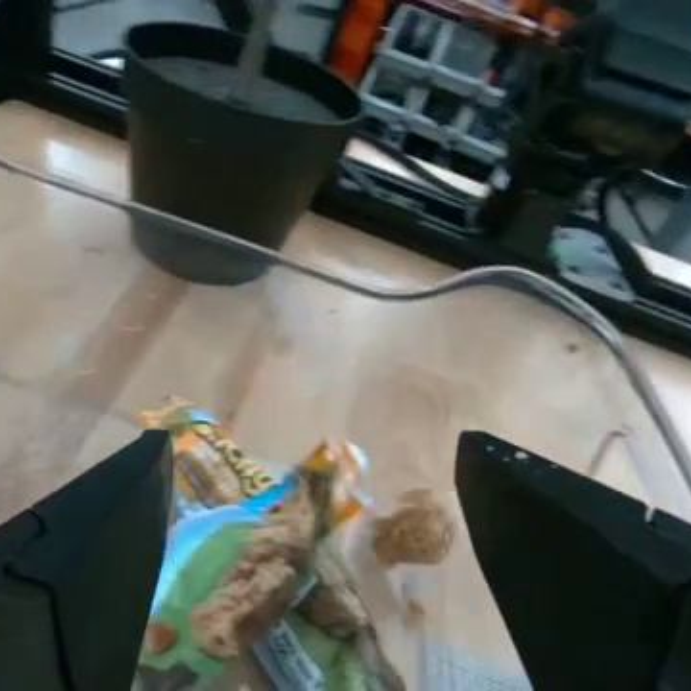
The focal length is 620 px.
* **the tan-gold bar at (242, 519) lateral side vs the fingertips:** left
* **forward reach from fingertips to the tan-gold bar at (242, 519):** 0.039m
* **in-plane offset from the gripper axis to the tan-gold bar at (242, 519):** 0.014m to the left / 0.042m down
